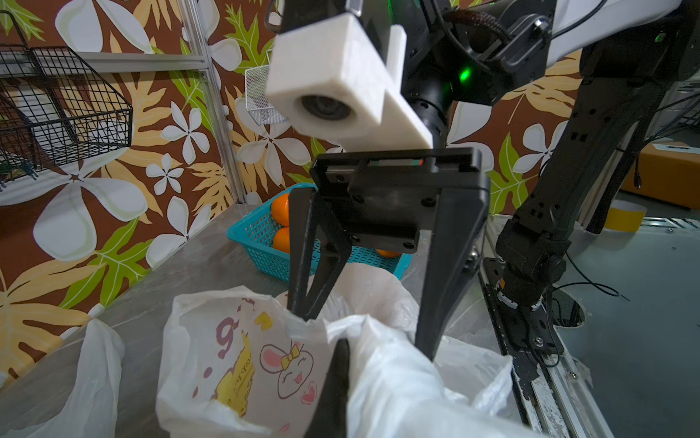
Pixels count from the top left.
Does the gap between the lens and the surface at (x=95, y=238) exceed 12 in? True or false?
True
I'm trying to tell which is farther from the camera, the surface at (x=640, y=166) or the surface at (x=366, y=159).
The surface at (x=640, y=166) is deeper.
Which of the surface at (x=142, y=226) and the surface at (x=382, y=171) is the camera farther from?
Probably the surface at (x=142, y=226).
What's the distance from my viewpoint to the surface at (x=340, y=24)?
2.6 in from the camera.
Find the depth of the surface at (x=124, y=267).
Its depth is about 20.7 in.
